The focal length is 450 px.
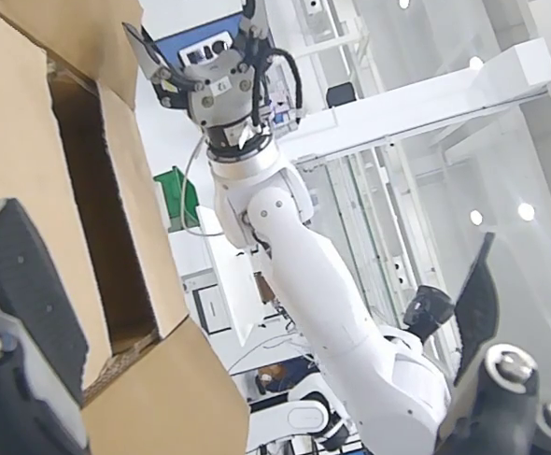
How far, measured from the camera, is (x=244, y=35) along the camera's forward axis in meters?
0.400

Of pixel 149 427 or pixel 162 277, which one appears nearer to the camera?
pixel 149 427

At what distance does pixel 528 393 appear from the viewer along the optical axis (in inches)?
3.03

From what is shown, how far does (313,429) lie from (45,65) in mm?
2078

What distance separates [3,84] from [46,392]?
0.735 ft

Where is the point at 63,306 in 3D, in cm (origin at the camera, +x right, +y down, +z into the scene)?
(-4.9, 1.8, 10.1)

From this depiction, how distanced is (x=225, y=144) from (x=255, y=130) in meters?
0.033

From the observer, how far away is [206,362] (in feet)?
1.456

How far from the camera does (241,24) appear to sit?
0.402 m

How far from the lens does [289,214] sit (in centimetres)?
51.6

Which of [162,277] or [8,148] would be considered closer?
[8,148]

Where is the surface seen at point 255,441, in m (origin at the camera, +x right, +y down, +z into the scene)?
(-0.092, 0.985, 2.071)

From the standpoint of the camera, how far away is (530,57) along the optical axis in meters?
4.264

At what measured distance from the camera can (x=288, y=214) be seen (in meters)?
0.516

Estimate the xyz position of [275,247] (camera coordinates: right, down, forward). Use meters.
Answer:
(0.000, 0.023, 0.525)

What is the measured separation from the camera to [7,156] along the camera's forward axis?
22.7 cm

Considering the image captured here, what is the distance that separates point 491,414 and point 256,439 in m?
2.213

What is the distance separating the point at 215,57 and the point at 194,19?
12.931 feet

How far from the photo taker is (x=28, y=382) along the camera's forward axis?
0.074 metres

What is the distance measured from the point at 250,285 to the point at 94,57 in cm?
177.5
